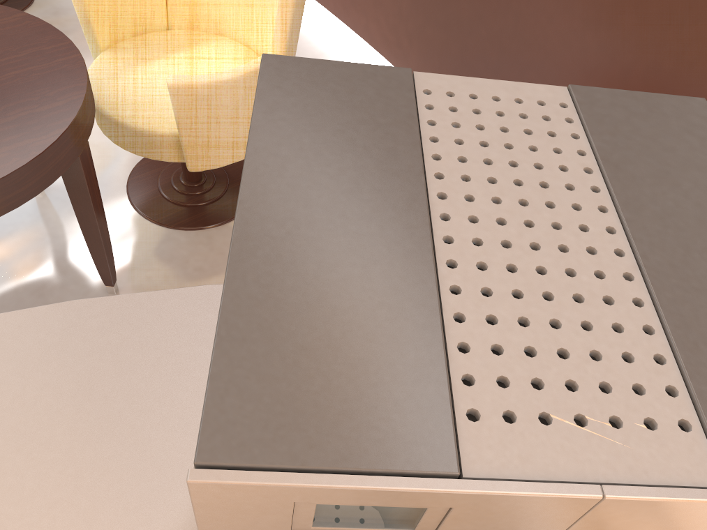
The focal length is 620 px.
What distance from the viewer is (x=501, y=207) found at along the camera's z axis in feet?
0.96

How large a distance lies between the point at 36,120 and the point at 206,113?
0.43 metres

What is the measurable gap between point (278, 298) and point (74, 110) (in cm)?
144

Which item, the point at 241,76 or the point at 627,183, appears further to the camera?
the point at 241,76

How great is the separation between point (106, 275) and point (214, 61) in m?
0.78

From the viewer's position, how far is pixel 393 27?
2.73 m

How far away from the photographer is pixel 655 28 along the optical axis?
164 centimetres

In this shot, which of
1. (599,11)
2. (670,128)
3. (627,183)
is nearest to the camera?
(627,183)

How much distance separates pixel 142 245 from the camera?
2.10m

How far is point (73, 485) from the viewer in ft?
1.69

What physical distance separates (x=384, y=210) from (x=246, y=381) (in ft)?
0.34

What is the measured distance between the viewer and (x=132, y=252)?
208 cm

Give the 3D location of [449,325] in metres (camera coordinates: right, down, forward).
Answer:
(0.04, 0.02, 0.24)

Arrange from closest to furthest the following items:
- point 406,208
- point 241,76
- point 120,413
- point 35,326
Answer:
point 406,208 → point 120,413 → point 35,326 → point 241,76

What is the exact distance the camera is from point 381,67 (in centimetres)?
35

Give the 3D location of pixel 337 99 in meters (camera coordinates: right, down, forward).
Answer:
(-0.01, -0.09, 0.33)

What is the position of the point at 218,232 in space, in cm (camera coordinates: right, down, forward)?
(-47, -11, 218)

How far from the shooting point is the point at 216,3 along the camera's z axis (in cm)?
209

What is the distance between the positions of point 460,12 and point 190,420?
2.16m

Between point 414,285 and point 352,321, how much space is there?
3 centimetres

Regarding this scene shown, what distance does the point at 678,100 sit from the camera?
0.37 m

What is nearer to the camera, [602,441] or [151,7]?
[602,441]

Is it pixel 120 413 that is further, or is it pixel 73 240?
pixel 73 240
